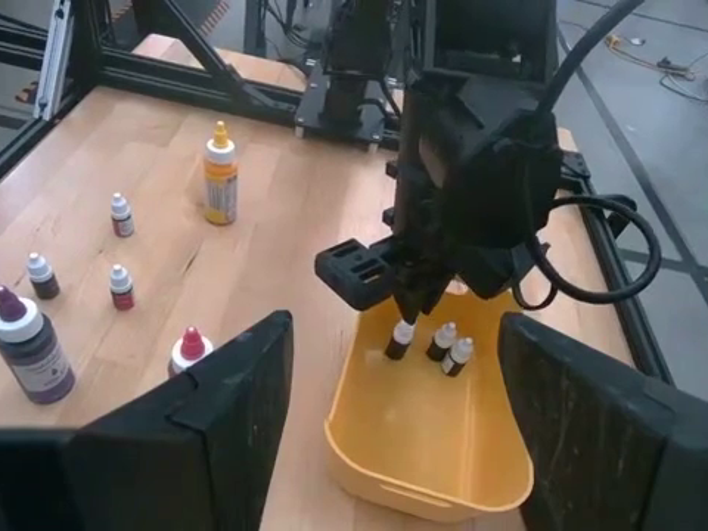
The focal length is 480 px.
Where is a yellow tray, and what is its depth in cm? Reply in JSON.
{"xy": [429, 457], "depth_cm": 39.4}
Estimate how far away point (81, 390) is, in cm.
38.0
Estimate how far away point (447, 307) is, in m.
0.466
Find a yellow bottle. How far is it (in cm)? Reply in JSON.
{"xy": [220, 167], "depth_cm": 48.0}
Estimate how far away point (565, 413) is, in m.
0.078
